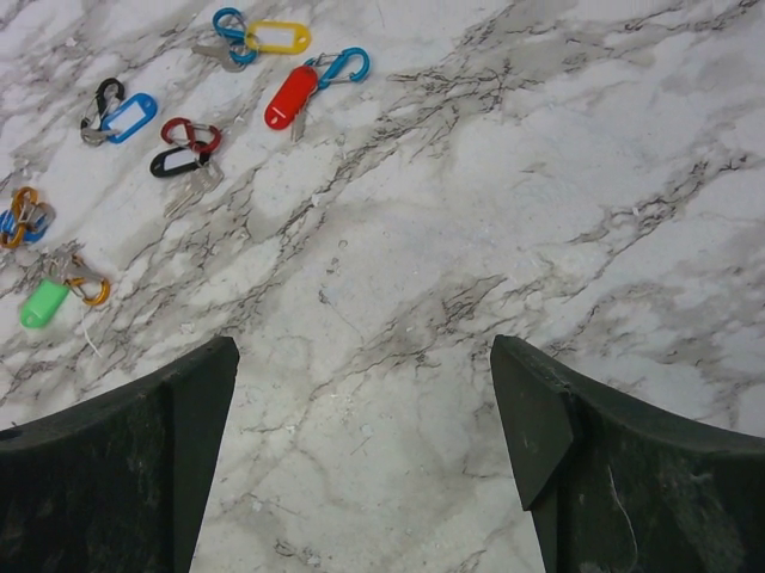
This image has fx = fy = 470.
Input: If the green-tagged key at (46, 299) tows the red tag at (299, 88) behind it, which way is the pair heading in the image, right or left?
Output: left
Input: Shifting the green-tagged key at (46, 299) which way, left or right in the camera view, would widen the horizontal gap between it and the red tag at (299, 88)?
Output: left
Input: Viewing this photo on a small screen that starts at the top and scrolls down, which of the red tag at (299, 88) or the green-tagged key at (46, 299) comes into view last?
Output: the green-tagged key
